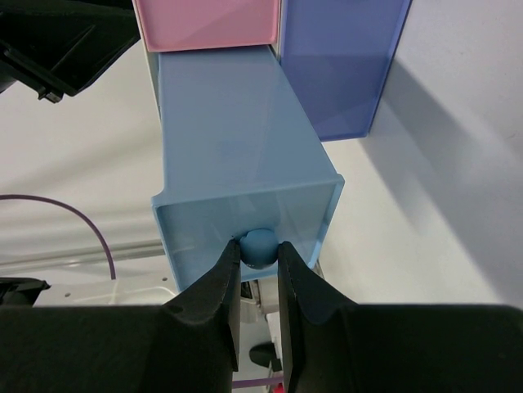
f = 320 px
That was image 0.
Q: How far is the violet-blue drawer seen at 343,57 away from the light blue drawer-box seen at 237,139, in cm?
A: 11.5 cm
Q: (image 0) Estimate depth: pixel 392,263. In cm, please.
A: 24.6 cm
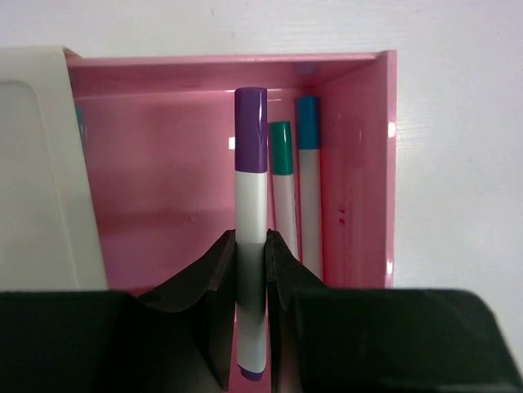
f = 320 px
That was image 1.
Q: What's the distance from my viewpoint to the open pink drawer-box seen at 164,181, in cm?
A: 17.9 cm
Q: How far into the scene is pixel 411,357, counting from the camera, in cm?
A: 3.0 cm
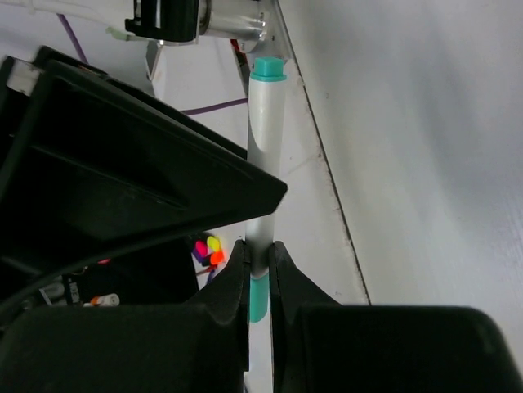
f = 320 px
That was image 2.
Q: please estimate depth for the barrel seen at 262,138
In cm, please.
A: 11.6 cm
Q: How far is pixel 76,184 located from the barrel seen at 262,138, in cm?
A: 6.4 cm
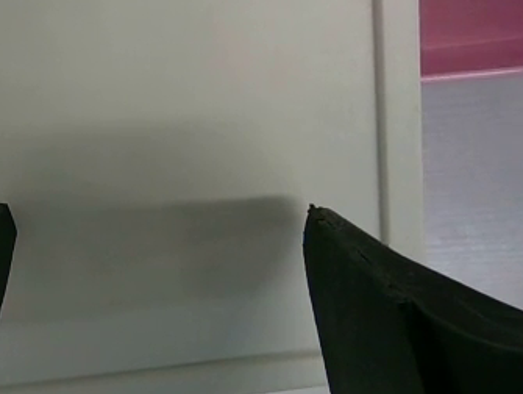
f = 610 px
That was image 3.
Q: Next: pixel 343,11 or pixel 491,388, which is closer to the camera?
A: pixel 491,388
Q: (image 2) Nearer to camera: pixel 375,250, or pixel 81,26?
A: pixel 375,250
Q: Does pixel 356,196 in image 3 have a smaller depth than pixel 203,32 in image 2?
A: yes
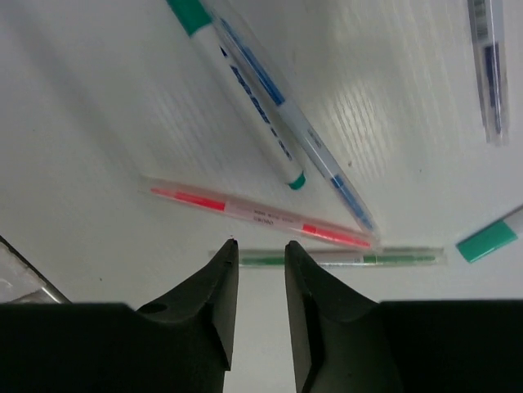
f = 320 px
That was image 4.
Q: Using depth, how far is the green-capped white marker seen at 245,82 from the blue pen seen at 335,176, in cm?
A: 6.9 cm
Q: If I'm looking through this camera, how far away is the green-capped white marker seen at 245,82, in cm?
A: 15.6 cm
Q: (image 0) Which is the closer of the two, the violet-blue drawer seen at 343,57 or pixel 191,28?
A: pixel 191,28
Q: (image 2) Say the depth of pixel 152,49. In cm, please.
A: 88.3 cm
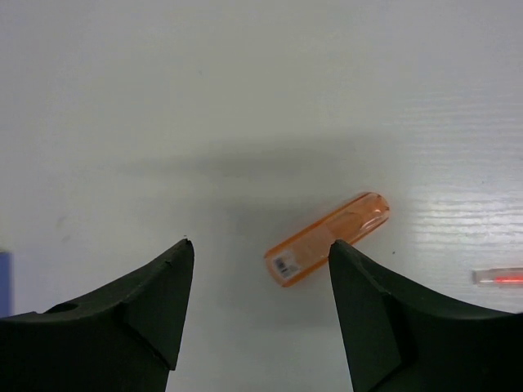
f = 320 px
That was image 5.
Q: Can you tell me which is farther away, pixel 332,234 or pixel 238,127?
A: pixel 238,127
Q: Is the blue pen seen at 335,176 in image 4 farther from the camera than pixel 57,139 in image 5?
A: no
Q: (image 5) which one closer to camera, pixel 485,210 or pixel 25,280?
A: pixel 485,210
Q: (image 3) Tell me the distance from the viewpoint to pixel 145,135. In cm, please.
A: 14.9 cm
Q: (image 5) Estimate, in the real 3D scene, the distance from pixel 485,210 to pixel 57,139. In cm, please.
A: 34.0 cm
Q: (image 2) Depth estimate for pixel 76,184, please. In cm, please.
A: 10.4 cm
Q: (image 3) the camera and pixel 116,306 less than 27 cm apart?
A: yes
